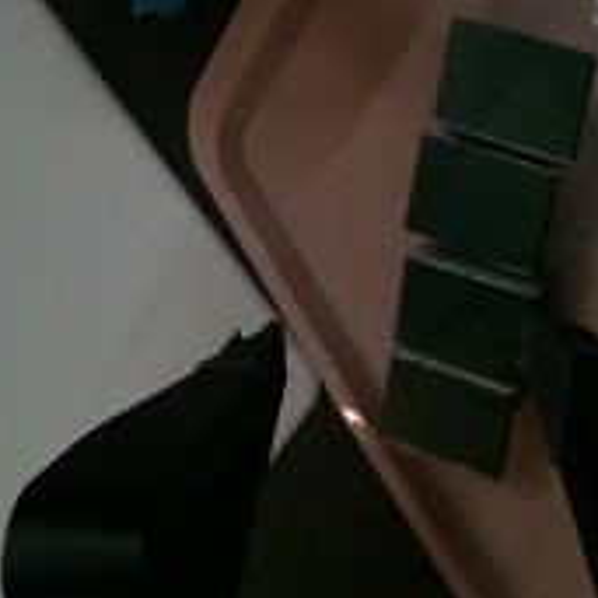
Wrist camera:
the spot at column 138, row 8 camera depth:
21.1 centimetres
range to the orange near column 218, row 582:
orange not visible
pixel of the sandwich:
not found
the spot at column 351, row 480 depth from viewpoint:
21.2 centimetres
